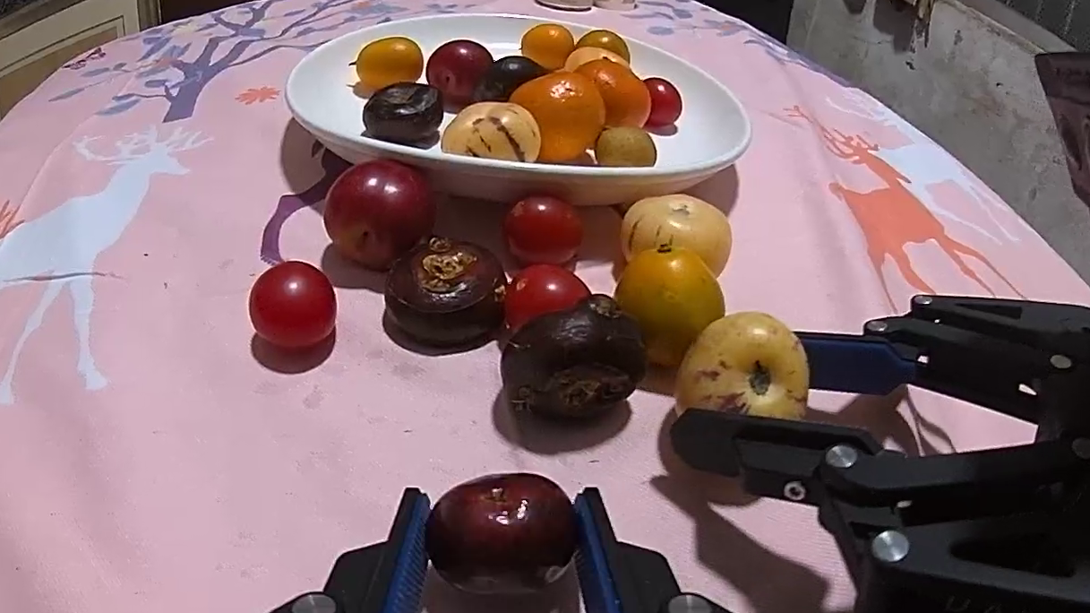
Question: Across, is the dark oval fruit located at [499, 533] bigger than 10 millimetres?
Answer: Yes

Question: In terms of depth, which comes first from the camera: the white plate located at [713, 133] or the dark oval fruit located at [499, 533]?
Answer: The dark oval fruit

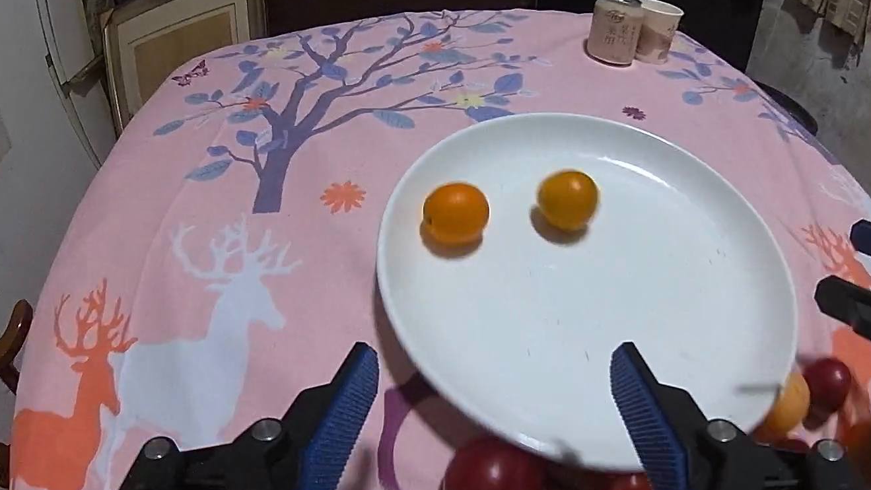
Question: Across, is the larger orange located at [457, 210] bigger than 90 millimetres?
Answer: No

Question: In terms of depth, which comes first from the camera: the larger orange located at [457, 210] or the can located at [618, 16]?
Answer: The larger orange

